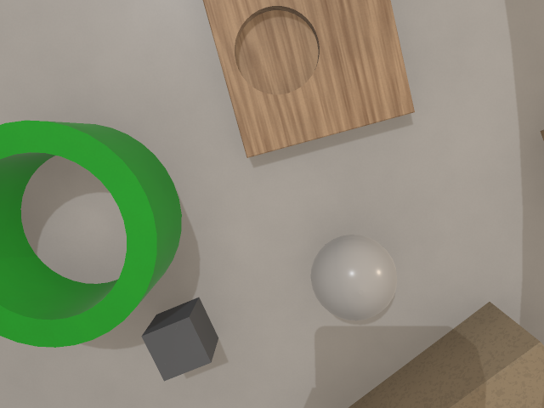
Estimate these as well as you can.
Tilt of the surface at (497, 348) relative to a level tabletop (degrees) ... 90
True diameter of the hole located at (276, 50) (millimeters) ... 42
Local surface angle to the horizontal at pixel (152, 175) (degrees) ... 90
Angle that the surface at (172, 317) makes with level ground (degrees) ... 90
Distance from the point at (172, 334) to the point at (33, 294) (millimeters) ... 72
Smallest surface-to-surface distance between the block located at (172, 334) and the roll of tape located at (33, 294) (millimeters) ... 15
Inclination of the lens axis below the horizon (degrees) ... 81
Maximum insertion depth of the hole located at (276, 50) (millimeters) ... 7
